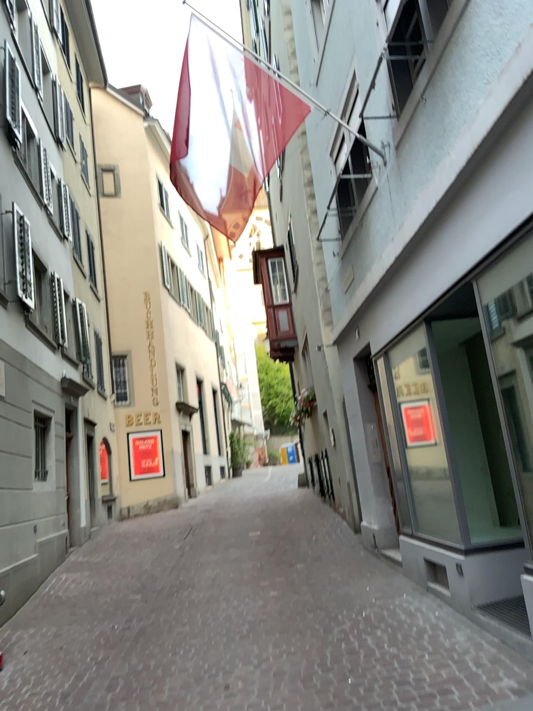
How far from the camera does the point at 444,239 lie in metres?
4.21

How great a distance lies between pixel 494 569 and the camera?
4445 millimetres

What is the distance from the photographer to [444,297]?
4.23 metres

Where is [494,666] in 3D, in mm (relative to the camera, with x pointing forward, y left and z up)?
(3566, -1356, -1874)

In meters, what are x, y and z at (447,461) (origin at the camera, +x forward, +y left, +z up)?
(4.65, -1.40, -0.84)

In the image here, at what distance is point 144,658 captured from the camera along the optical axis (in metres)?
4.66

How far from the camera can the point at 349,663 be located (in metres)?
3.98

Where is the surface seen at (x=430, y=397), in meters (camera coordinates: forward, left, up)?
(4.93, -1.35, -0.36)

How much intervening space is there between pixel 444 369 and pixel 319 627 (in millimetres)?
2273

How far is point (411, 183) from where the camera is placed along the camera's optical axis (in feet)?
15.2

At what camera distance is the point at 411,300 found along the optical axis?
4957 mm

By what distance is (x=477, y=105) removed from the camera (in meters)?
3.31

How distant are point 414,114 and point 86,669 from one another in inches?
199

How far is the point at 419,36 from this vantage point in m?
4.20

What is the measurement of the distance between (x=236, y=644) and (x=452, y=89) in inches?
169
